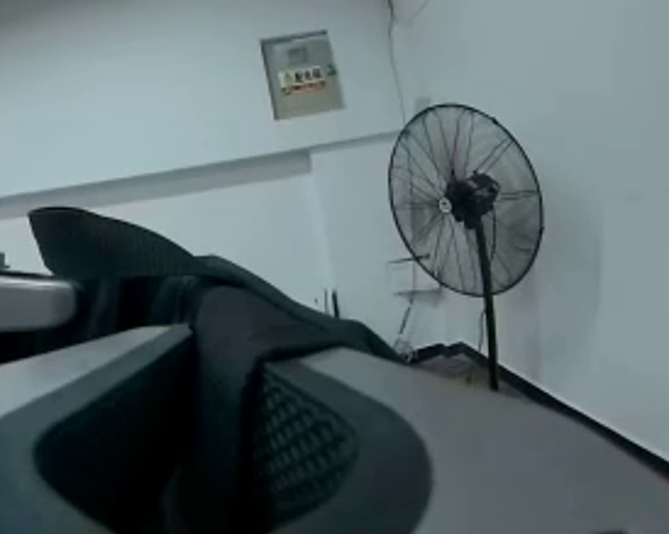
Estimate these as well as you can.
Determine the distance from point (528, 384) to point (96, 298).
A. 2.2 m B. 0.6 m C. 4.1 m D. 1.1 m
A. 2.2 m
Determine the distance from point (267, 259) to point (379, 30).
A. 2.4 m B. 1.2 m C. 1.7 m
C. 1.7 m
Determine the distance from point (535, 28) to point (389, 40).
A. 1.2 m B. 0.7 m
A. 1.2 m
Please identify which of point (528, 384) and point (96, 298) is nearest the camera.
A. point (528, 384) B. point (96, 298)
B. point (96, 298)
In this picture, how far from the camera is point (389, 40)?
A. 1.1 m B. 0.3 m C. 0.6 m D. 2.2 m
D. 2.2 m
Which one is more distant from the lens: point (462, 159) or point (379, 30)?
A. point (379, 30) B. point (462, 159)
A. point (379, 30)
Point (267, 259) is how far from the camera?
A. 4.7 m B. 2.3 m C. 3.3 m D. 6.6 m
B. 2.3 m
